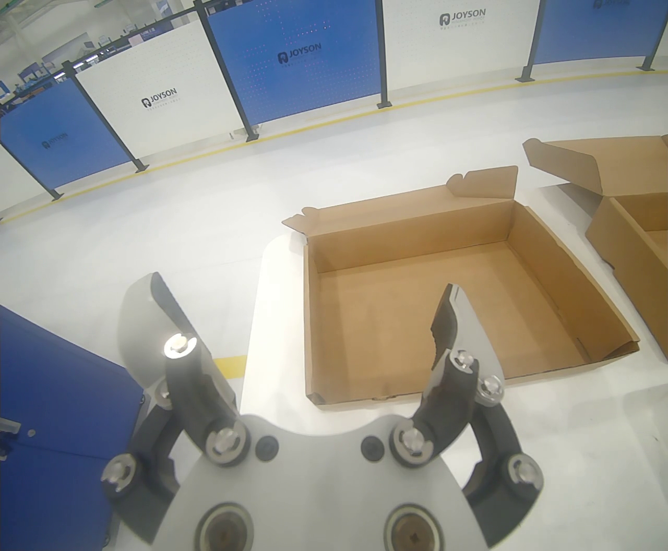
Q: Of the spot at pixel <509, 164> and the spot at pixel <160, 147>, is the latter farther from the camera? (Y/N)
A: Y
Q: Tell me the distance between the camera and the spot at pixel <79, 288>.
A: 1.89 metres
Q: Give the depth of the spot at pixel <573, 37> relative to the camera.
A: 2.16 metres
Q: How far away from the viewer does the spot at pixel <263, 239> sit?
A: 1.78 metres
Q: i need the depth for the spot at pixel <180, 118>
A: 2.83 metres
